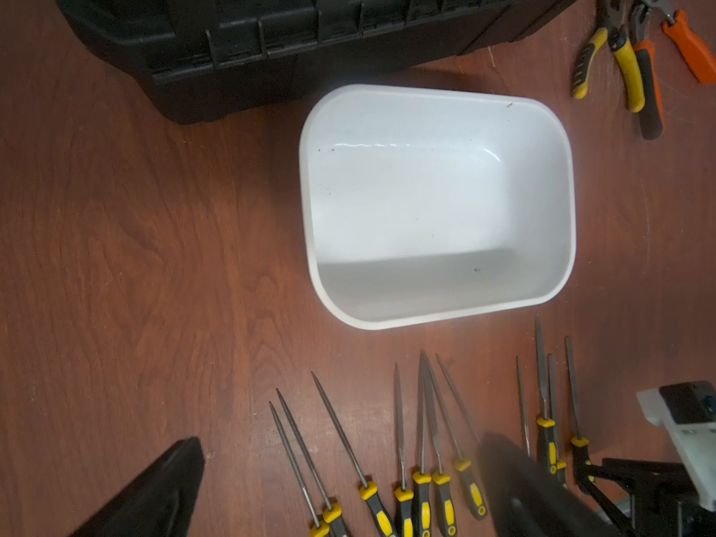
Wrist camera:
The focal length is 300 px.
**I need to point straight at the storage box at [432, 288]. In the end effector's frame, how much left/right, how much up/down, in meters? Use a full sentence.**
The sideways and vertical offset from the gripper's axis to the storage box at [432, 288] is 0.087 m to the right and 0.056 m down.

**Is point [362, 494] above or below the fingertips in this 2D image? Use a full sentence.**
Point [362, 494] appears below the fingertips in the 2D image.

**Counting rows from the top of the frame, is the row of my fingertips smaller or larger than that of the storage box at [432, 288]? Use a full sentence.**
The row number is larger for the fingertips.

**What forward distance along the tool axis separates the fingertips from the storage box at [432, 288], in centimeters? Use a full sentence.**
The approach depth from the fingertips to the storage box at [432, 288] is about 19.6 cm.

